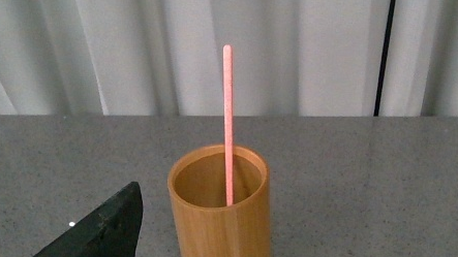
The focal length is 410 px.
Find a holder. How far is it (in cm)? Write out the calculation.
Pixel: (220, 228)
Edges: (176, 229), (269, 226)
Apparent size = sqrt((269 - 176)^2 + (229 - 226)^2) = 93 px
Real size: about 7.5 cm
Depth = focal length * real size / apparent size = 410 * 7.5 / 93 = 33.1 cm
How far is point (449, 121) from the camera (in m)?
0.633
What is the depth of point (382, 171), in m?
0.533
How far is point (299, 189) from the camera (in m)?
0.504
